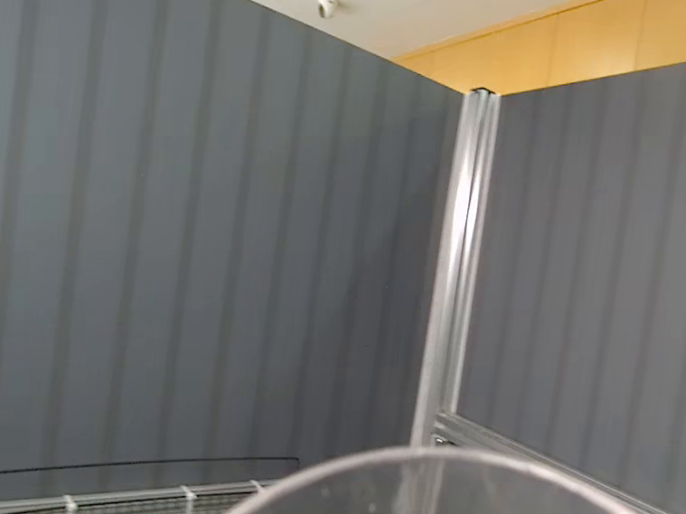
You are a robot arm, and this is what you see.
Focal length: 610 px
**camera to the spot at (26, 218) distance pls
Tell me briefly.**
Around 0.666 metres.

**camera to the spot at (417, 329) distance pls
Tell me briefly.**
Around 0.919 metres.

**camera to the spot at (143, 227) distance pls
Tell me briefly.**
Around 0.719 metres.

**camera to the spot at (386, 230) distance pls
Tell me briefly.**
Around 0.879 metres.

**camera to the spot at (168, 393) distance pls
Tell me briefly.**
Around 0.740 metres.

